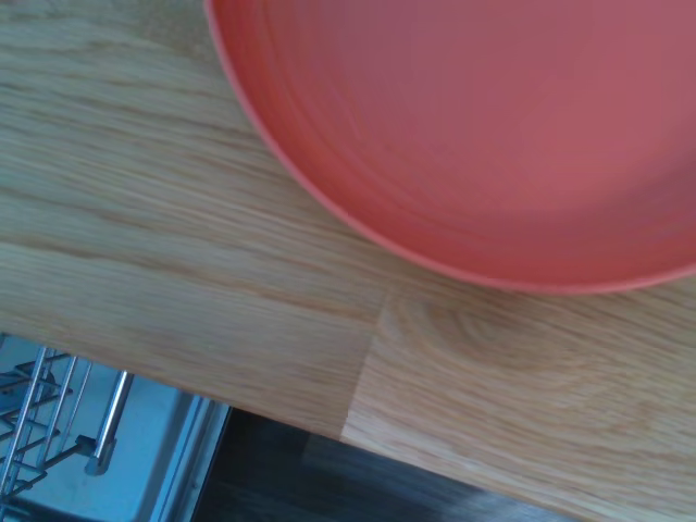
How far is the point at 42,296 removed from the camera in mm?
250

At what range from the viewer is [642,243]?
0.706 feet

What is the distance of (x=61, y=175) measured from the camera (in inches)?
9.81

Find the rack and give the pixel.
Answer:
(44,412)

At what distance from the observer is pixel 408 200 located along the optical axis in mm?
226

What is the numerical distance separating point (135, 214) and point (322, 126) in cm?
8.2

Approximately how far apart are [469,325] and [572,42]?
10.8 centimetres

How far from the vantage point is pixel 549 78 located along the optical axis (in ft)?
0.761

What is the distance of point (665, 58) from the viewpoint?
0.231 meters

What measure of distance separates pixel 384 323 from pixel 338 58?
0.322 feet

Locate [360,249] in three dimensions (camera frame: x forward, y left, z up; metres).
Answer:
(0.248, -0.001, 0.006)

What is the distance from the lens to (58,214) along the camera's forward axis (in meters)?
0.249

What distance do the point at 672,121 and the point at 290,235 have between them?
0.143 m

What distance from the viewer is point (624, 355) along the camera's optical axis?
0.808ft

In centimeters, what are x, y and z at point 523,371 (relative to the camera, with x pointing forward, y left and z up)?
(24.7, -6.3, -4.0)
